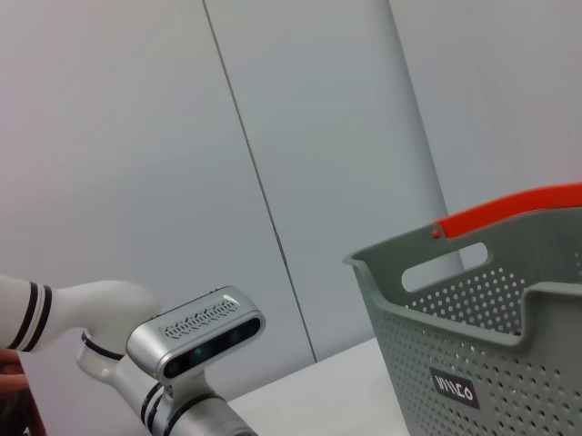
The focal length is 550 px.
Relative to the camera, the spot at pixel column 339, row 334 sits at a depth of 35.4 in.
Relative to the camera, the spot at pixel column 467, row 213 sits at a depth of 24.5 in.
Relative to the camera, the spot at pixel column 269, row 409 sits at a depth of 28.9 in.
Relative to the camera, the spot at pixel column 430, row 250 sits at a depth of 23.9 in.
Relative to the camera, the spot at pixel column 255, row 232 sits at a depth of 33.5 in.
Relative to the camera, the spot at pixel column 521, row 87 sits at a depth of 27.1 in.
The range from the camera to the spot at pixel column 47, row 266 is 29.8 in.
